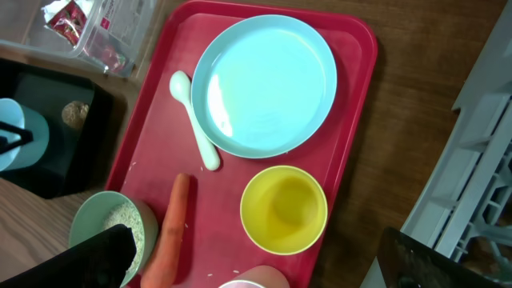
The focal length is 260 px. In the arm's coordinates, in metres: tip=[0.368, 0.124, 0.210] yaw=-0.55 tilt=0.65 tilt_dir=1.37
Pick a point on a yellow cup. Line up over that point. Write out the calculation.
Yellow cup: pixel (285, 209)
Where the gripper would land: (299, 207)
Offset right in the image ≈ -0.017 m
Offset up in the image ≈ -0.003 m
Image right, in the arm's axes = (cos(yaw), sin(yaw)) = (cos(-0.55), sin(-0.55)) = (0.853, -0.523)
Image up, in the arm's axes = (-sin(yaw), cos(yaw)) = (0.523, 0.853)
Move = offset right × image right + offset up × image up = -0.017 × (0.853, -0.523) + (-0.003) × (0.523, 0.853) = (-0.016, 0.006) m
New position = tip + move = (0.368, 0.124) + (-0.016, 0.006) = (0.352, 0.130) m
Length of the move = √((-0.016)² + 0.006²) = 0.017 m
Lined up to begin with (within 0.02 m)? 0.017 < 0.02, so yes
